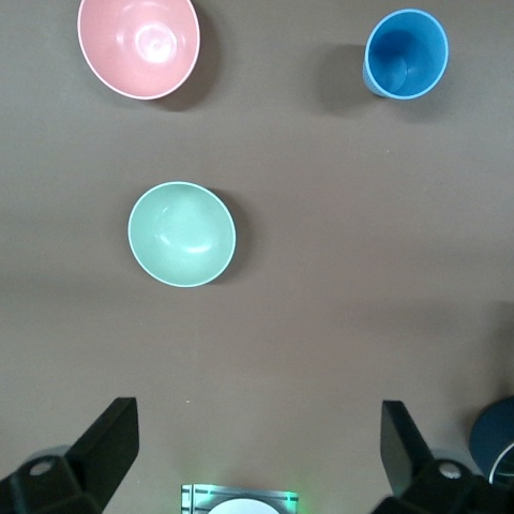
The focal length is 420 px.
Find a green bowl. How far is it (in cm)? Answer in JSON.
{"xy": [182, 230], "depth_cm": 57.0}
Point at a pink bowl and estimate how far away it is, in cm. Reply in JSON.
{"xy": [139, 43], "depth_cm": 49.7}
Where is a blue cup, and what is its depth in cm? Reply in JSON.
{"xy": [408, 48], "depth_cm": 47.9}
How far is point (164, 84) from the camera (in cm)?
49.8
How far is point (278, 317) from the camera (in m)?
0.61
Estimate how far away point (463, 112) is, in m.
0.53
